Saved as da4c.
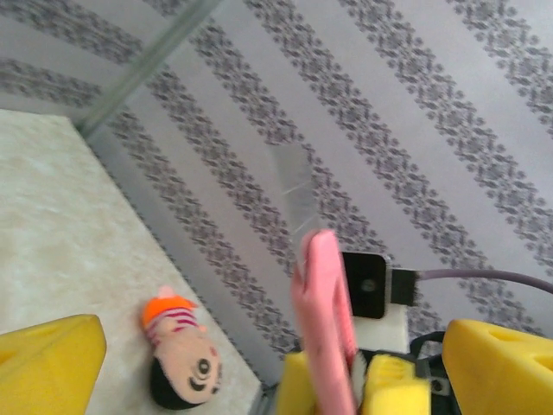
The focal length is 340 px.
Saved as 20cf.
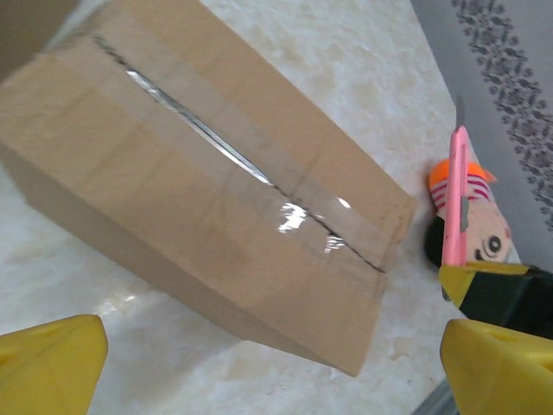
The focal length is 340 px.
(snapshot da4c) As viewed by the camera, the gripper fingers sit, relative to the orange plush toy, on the right.
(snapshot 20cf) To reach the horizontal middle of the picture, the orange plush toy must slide left.
